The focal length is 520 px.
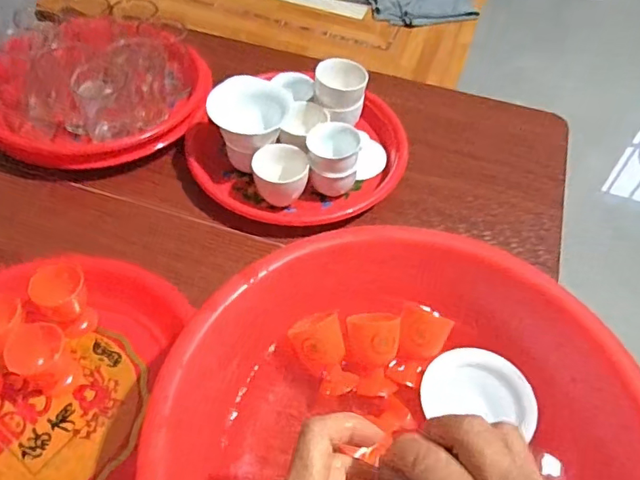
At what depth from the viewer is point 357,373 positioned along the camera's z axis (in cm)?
39.9

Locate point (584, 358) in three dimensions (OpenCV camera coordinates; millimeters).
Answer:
(187, 84, 368)

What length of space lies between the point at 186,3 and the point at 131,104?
13.65 inches

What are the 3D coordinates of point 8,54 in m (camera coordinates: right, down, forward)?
(-0.331, -0.196, 0.557)

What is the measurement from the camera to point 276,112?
1.818ft

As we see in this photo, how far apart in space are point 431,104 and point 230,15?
370mm

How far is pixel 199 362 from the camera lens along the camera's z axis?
1.127 ft

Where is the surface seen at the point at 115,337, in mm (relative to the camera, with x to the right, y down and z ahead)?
(-182, 87, 454)

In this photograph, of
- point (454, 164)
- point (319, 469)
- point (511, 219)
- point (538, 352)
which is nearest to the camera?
point (319, 469)

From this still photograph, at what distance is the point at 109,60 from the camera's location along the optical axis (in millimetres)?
573

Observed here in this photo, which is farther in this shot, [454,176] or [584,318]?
[454,176]

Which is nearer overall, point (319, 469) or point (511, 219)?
point (319, 469)

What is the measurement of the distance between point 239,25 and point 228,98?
13.63 inches

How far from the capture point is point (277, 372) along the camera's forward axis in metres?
0.419

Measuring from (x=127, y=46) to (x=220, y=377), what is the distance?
1.329ft

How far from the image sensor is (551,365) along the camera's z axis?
38.4 centimetres

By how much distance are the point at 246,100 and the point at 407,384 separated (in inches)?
12.87

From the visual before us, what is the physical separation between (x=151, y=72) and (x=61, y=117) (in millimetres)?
111

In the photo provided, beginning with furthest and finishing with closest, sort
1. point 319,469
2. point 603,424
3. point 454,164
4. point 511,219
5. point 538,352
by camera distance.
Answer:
point 454,164 > point 511,219 > point 538,352 > point 603,424 > point 319,469

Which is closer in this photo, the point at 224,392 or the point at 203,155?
the point at 224,392

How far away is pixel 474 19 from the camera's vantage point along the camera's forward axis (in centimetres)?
86.9

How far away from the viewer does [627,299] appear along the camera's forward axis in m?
1.540

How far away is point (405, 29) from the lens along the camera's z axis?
2.806 ft
